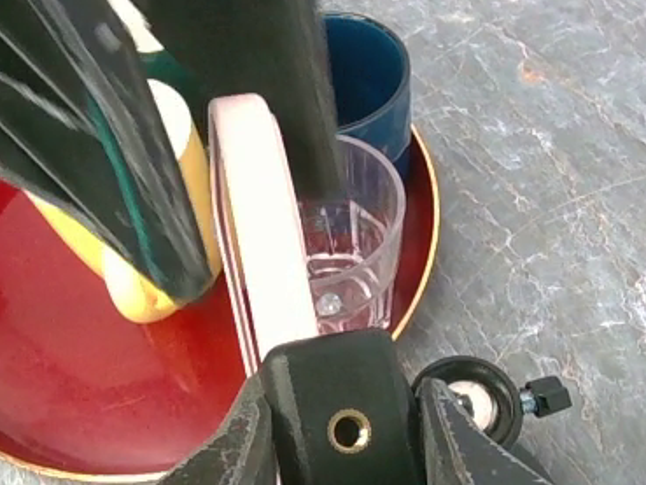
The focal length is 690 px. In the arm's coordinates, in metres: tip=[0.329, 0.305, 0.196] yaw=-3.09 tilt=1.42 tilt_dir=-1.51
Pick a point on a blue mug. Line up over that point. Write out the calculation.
Blue mug: at (368, 58)
Where the gripper would land: (359, 400)
Error right in the image: about 0.000 m
Error up in the image: about 0.245 m
Image right, in the arm's axes = (cos(yaw), sin(yaw)) = (cos(-3.09), sin(-3.09)) = (-0.999, -0.052)
Image up, in the arm's axes = (-sin(yaw), cos(yaw)) = (0.052, -0.999)
Move = error right * image right + error up * image up = 0.000 * (-0.999, -0.052) + 0.245 * (0.052, -0.999) = (0.013, -0.245) m
Target = tip + move = (0.329, 0.305) + (0.013, -0.245) = (0.342, 0.060) m
Distance to move = sqrt(0.013^2 + (-0.245)^2) = 0.245 m
Lined up already (within 0.02 m)? 0.245 >= 0.02, so no
